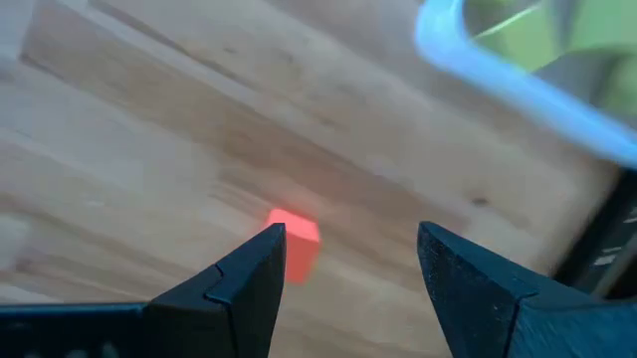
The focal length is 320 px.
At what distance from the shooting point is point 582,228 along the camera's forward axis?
0.812 ft

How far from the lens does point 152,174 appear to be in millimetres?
197

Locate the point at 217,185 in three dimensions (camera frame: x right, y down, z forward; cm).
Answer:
(-6.7, 0.4, 20.4)

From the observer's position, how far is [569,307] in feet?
0.16

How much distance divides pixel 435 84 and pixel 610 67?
0.13 meters

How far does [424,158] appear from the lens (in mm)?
218

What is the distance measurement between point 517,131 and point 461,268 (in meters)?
0.18

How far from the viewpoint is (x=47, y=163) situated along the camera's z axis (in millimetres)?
188

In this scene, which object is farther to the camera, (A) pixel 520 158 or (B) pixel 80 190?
(A) pixel 520 158

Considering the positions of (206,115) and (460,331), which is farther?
(206,115)

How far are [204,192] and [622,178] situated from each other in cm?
30.0

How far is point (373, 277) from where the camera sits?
9.25 inches

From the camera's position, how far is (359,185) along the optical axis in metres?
0.22

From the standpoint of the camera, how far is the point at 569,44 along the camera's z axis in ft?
0.70

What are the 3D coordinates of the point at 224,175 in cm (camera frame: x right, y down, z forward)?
(-6.3, -0.3, 20.3)

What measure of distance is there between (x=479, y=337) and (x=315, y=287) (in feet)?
0.56

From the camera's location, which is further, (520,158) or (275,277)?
(520,158)

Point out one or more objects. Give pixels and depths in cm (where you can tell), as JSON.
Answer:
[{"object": "red block", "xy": [294, 239], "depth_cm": 18.5}, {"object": "clear tray", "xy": [518, 69]}]
